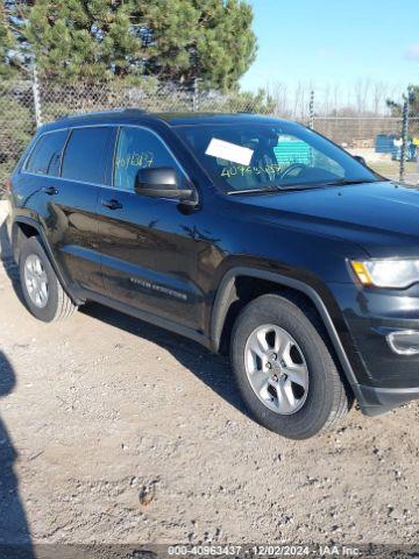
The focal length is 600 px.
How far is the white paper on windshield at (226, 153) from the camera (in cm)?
403.1
